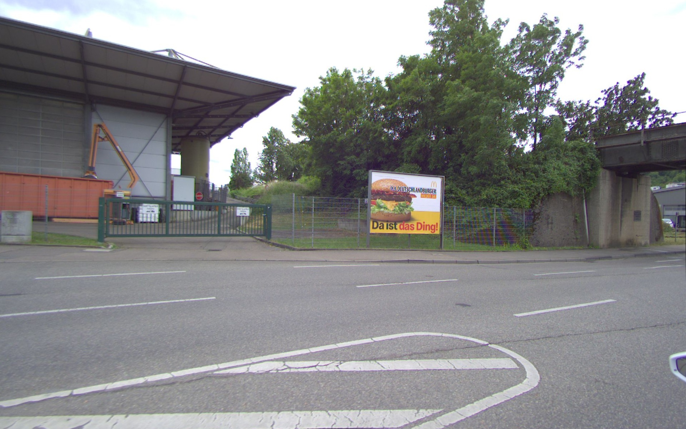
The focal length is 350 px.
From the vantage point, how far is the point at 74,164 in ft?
78.7

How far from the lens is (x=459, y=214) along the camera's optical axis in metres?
20.2

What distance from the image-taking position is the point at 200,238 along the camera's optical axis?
16116 mm

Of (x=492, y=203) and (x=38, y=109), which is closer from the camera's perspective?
(x=492, y=203)

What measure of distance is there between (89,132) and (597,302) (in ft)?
96.7

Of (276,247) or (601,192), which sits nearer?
(276,247)

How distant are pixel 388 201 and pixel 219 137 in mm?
30667

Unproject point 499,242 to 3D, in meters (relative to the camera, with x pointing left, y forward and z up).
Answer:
(-8.14, 18.60, -1.31)

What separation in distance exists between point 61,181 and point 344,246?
1818 centimetres

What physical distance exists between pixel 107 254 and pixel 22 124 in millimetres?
18767

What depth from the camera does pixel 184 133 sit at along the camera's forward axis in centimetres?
3166

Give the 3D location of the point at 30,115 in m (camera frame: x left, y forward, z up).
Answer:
(20.31, 22.71, 6.31)

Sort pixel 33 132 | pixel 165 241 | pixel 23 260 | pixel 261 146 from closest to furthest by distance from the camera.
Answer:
pixel 23 260
pixel 165 241
pixel 33 132
pixel 261 146

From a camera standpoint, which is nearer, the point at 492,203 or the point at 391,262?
the point at 391,262

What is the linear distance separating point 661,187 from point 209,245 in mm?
82982

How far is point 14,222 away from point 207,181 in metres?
19.9

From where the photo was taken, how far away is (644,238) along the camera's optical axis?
23847 millimetres

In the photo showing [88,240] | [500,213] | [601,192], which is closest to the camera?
[88,240]

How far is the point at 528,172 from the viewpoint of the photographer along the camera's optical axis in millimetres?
19397

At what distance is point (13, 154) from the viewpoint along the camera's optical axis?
22251 millimetres

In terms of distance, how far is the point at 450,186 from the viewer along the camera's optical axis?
21.2 metres

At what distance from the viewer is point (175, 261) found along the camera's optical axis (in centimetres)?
1038

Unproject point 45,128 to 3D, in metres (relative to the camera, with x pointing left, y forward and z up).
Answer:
(19.71, 23.12, 5.62)
